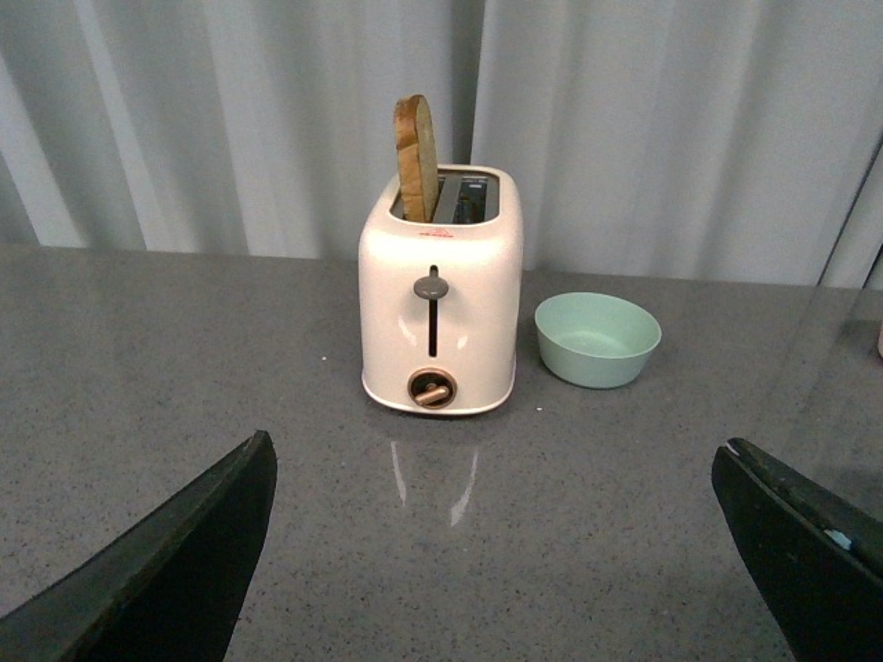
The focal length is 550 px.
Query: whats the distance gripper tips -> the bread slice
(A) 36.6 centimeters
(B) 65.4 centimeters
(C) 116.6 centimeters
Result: (A)
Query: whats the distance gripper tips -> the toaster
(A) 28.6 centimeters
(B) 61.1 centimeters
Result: (A)
